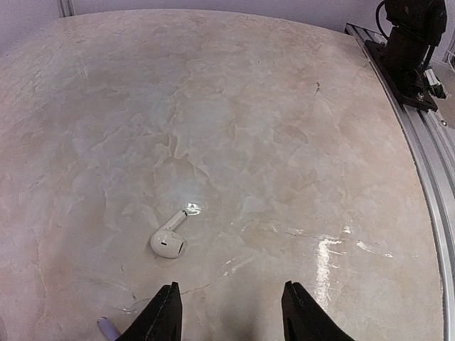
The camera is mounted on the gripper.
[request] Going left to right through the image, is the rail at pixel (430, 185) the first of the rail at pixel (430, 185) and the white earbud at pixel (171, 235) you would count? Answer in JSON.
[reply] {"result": "no"}
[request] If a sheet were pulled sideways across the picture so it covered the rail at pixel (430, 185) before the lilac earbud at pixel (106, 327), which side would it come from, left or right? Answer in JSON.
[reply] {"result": "right"}
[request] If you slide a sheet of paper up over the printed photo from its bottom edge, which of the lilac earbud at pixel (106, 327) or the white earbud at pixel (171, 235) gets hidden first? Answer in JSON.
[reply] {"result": "the lilac earbud"}
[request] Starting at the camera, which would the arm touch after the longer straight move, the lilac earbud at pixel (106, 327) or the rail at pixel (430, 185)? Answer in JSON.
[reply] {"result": "the rail"}
